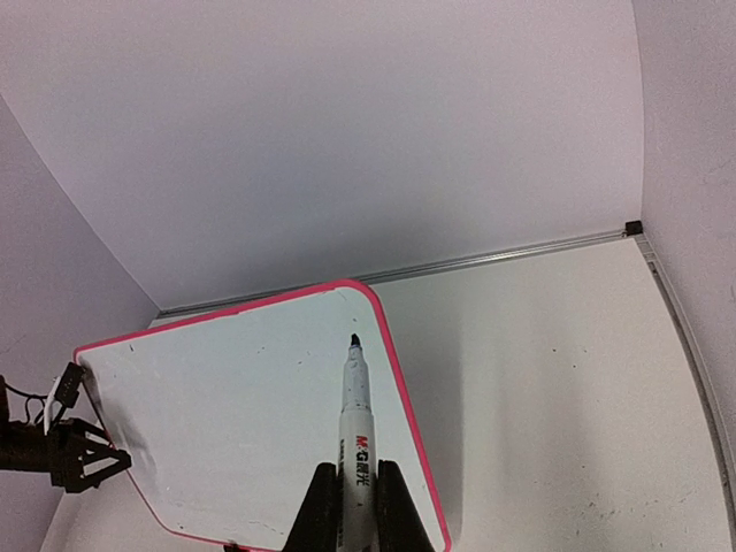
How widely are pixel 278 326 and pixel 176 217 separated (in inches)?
22.88

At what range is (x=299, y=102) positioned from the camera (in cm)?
55.9

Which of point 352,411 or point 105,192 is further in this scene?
point 105,192

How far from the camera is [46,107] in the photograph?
616mm

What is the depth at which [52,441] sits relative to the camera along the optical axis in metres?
0.330

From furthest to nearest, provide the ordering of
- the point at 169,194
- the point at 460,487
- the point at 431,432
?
the point at 169,194
the point at 431,432
the point at 460,487

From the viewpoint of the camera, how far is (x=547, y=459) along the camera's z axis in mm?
382

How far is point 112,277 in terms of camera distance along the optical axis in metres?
0.892

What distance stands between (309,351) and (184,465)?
0.791 ft

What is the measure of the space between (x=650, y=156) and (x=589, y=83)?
0.150 meters

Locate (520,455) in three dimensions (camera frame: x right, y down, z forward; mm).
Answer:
(185, 206, 399)

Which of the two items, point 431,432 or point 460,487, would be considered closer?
point 460,487

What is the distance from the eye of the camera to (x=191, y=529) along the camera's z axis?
0.433m

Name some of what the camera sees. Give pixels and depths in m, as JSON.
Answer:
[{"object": "white marker", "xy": [358, 420], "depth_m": 0.107}]

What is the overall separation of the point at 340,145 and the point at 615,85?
0.429 m

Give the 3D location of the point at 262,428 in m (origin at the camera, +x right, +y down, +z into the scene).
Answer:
(-0.091, 0.142, 0.347)

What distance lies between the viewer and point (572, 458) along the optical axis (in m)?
0.369

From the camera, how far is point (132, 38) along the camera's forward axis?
50.6 cm
